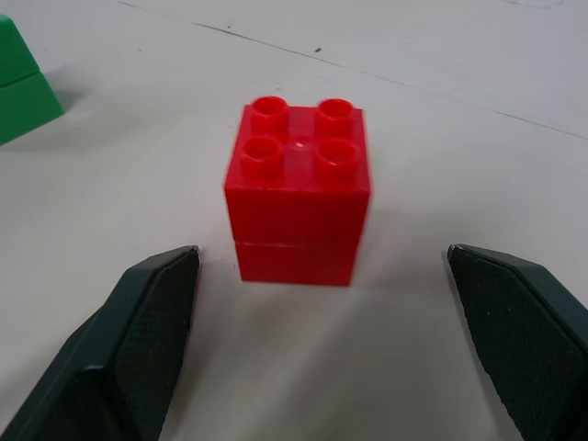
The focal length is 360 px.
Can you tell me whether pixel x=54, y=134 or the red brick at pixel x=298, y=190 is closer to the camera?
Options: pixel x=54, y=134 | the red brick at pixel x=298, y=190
the red brick at pixel x=298, y=190
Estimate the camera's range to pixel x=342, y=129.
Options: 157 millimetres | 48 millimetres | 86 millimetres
86 millimetres
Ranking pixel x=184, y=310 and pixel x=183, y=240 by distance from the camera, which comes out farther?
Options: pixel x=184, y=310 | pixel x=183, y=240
pixel x=183, y=240
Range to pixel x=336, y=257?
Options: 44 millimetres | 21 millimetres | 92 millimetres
92 millimetres
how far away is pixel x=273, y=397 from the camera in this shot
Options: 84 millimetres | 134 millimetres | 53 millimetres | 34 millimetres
84 millimetres
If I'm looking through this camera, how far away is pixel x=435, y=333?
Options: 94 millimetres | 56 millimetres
94 millimetres
